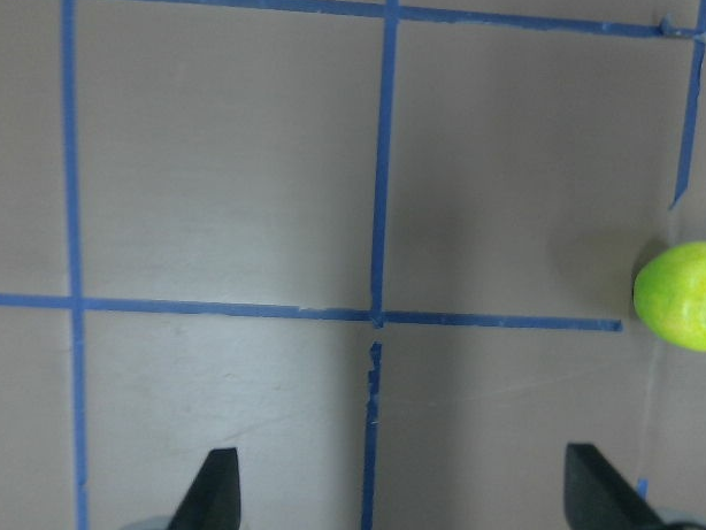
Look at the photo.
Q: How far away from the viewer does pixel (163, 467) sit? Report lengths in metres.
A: 0.45
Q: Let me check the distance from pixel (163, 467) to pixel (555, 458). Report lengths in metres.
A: 0.33
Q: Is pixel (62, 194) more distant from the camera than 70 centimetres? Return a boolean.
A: False
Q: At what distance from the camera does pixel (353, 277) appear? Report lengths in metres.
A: 0.43
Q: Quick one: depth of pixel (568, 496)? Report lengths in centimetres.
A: 14
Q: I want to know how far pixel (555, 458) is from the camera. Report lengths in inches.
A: 18
